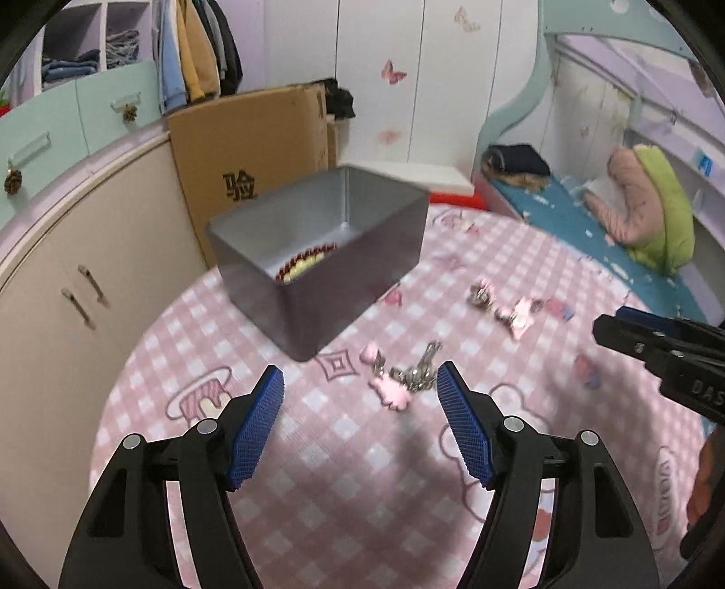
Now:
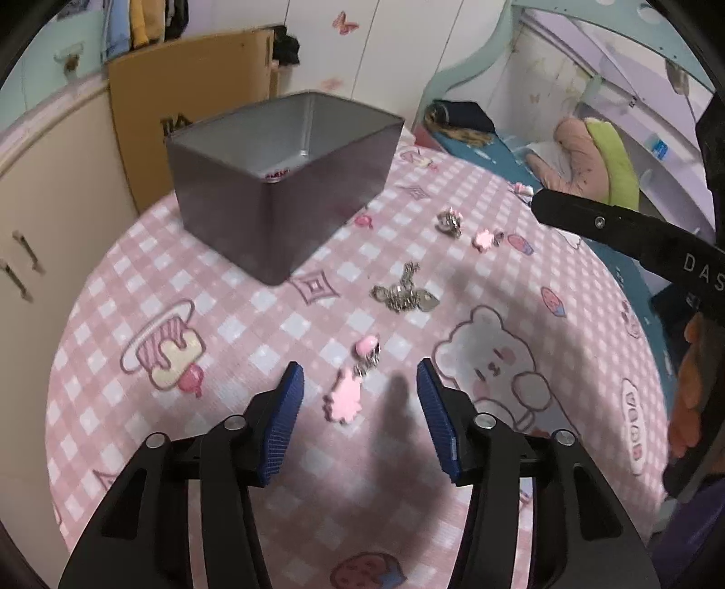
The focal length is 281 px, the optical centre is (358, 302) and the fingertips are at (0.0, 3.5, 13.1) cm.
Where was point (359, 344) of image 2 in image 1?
[369, 420]
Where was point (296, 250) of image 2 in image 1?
[321, 332]
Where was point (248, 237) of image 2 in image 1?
[276, 320]
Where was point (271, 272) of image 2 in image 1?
[298, 351]
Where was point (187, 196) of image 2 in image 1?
[229, 274]
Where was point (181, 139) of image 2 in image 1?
[218, 227]
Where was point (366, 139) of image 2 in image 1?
[391, 220]
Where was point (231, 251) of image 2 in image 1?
[267, 327]
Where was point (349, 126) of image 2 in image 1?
[382, 201]
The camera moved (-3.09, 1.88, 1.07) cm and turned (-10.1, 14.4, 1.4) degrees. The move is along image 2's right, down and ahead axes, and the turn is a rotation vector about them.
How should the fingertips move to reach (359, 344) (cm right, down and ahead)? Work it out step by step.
In image 1: (369, 420)
Lens distortion: small
With the camera's turn undone = (369, 420) rotated by (10.1, -14.4, -1.4) degrees = (301, 367)
Shift in x = 301 − 359 = -58 px
Pixels from centre = 301 − 358 = -57 px
Depth = (focal length × move right − pixels from centre × move ahead) ÷ shift = (281 × (-3.09) − (-57) × 1.07) ÷ (-58) = (-868.29 − (-60.99)) ÷ (-58) = -807.3 ÷ (-58) = 13.9 cm
Right of the camera = (x − centre x) × depth ÷ focal length = (359 − 358) × 13.9 ÷ 281 = 0.0 cm
Down from the camera = (y − centre y) × depth ÷ focal length = (344 − 302) × 13.9 ÷ 281 = 2.1 cm
From the fingertips = (right, down, depth) − fingertips = (0.0, 2.1, 13.9) − (0.0, 3.5, 13.1) = (0.0, -1.4, 0.8) cm
Between the fingers? maybe
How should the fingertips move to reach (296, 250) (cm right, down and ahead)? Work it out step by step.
In image 1: (321, 332)
Lens distortion: small
With the camera's turn undone = (321, 332) rotated by (10.1, -14.4, -1.4) degrees = (245, 284)
Shift in x = 245 − 296 = -51 px
Pixels from centre = 245 − 358 = -113 px
Depth = (focal length × move right − pixels from centre × move ahead) ÷ shift = (281 × (-3.09) − (-113) × 1.07) ÷ (-51) = (-868.29 − (-120.91)) ÷ (-51) = -747.38 ÷ (-51) = 14.7 cm
Right of the camera = (x − centre x) × depth ÷ focal length = (296 − 358) × 14.7 ÷ 281 = -3.2 cm
Down from the camera = (y − centre y) × depth ÷ focal length = (250 − 302) × 14.7 ÷ 281 = -2.7 cm
From the fingertips = (right, down, depth) − fingertips = (-3.2, -2.7, 14.7) − (0.0, 3.5, 13.1) = (-3.2, -6.2, 1.6) cm
Between the fingers? no
